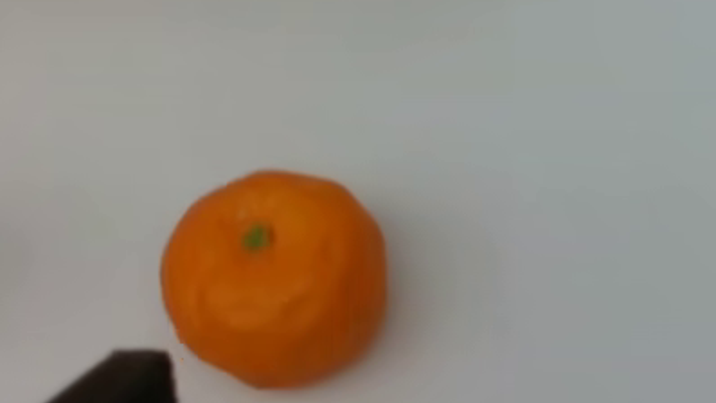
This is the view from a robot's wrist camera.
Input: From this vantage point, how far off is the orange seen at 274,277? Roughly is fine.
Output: about 13 in
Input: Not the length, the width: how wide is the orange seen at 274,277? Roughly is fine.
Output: about 3 in
